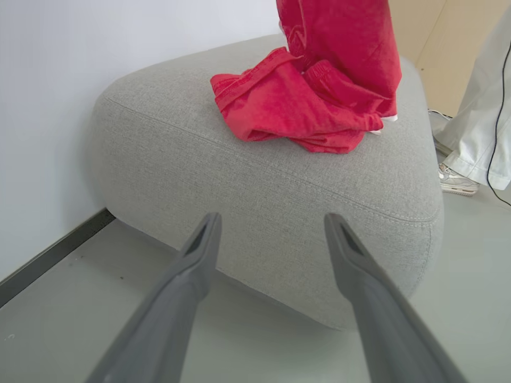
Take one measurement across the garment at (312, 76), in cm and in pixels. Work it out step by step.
True span ~ 21.6 cm
Edges: (213, 76), (400, 76)
Apparent span = 400 - 213 = 187 px
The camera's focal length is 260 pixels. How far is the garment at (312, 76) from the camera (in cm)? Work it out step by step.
Distance = focal length * true span / apparent span = 260 * 21.6 / 187 = 30.0 cm
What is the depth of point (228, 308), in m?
0.51
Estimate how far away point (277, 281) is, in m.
0.37
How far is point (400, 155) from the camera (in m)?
0.35
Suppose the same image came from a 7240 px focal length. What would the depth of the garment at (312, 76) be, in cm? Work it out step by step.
Distance = focal length * true span / apparent span = 7240 * 21.6 / 187 = 836.3 cm
